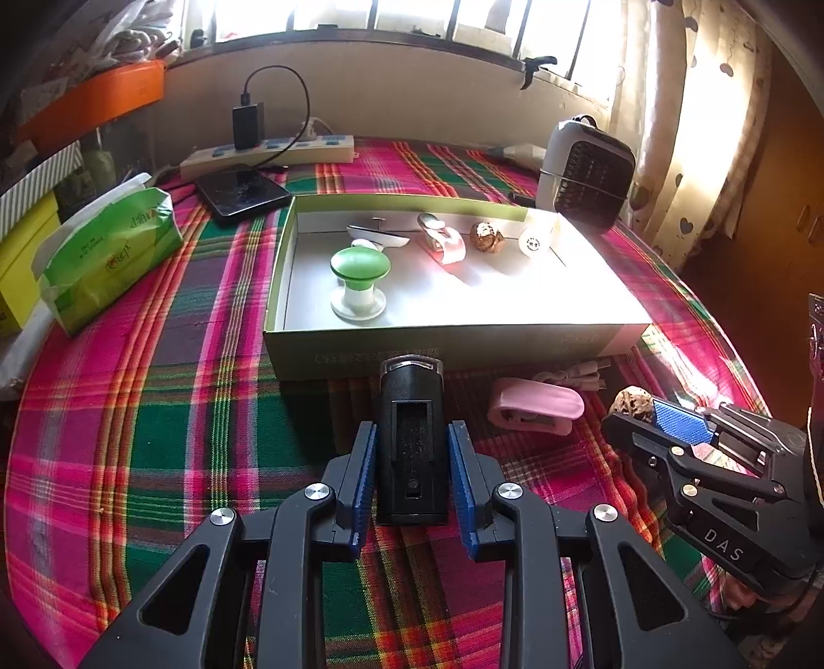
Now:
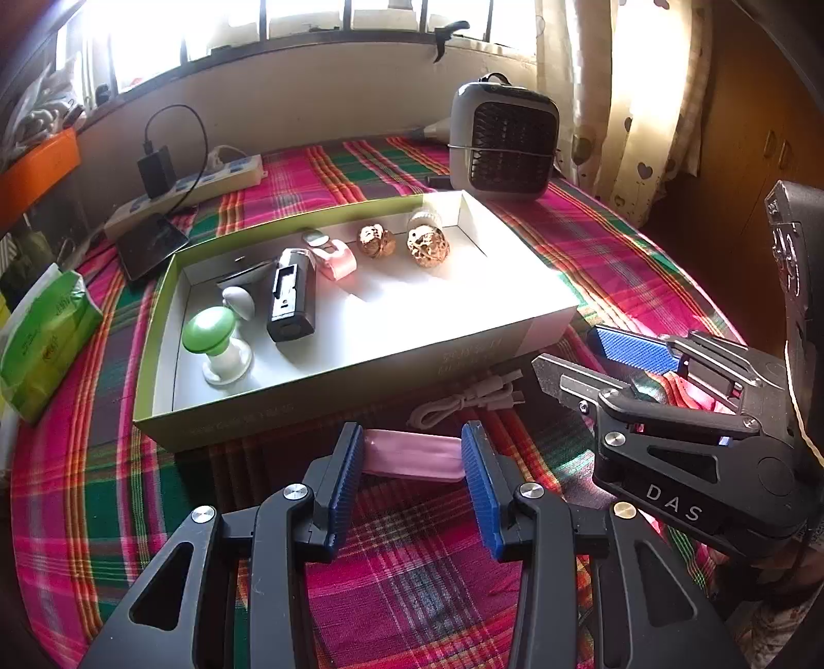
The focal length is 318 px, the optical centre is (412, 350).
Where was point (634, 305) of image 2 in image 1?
[676, 337]
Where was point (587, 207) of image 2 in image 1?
[641, 250]
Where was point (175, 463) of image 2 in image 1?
[280, 394]
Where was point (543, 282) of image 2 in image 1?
[622, 301]
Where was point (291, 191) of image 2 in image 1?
[387, 176]
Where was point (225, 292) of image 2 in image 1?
[357, 242]
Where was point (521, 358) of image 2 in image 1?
[600, 356]
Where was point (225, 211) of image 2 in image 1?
[323, 177]
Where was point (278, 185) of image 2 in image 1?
[372, 168]
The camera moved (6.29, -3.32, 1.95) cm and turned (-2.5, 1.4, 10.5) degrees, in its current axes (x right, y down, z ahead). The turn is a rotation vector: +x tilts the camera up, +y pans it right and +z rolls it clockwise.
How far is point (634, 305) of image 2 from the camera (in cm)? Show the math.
Same point in image 1: (676, 337)
Lens distortion: too large to triangulate
Estimated depth ≈ 22.4 cm
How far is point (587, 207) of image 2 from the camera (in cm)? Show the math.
Same point in image 1: (641, 250)
Lens distortion: too large to triangulate
Estimated depth ≈ 34.7 cm
